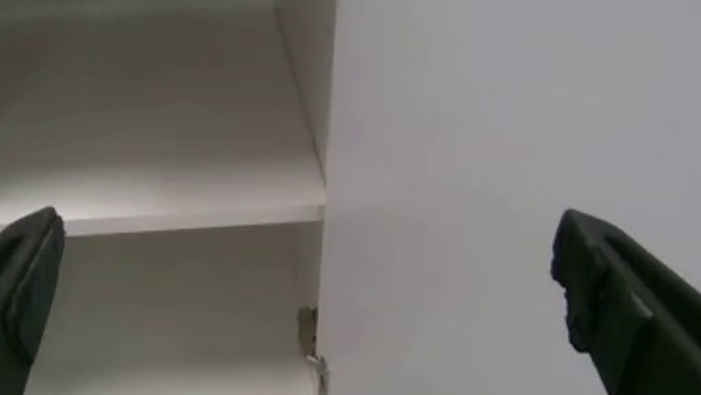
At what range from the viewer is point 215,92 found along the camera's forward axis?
66.1cm

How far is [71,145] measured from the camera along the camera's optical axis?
0.574m

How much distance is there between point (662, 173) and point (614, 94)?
30 millimetres

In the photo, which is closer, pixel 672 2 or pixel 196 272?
pixel 672 2

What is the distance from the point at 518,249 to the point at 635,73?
0.088 metres

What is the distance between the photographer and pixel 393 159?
37.8 centimetres

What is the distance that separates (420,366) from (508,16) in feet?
0.668

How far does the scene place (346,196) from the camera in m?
0.473

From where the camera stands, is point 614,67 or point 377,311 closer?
point 614,67

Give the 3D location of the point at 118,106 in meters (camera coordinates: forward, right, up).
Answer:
(0.631, -0.235, 0.092)

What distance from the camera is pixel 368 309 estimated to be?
459 mm

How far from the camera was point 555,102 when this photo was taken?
0.230 meters

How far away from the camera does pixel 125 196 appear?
1.709 ft

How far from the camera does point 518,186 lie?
25.7 centimetres

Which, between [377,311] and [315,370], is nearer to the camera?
[377,311]

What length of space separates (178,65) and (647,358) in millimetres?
672

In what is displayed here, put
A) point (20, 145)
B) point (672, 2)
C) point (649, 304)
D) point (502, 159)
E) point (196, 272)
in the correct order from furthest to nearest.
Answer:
point (196, 272)
point (20, 145)
point (502, 159)
point (672, 2)
point (649, 304)

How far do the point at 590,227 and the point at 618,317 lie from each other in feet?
0.066

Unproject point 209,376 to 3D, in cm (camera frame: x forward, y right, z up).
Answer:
(69.5, -15.9, -20.1)

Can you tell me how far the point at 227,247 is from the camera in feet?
2.705

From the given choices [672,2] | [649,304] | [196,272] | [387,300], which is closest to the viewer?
[649,304]

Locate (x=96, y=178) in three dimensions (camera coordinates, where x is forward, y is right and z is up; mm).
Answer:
(536, -220, 16)

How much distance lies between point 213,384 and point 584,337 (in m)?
0.631
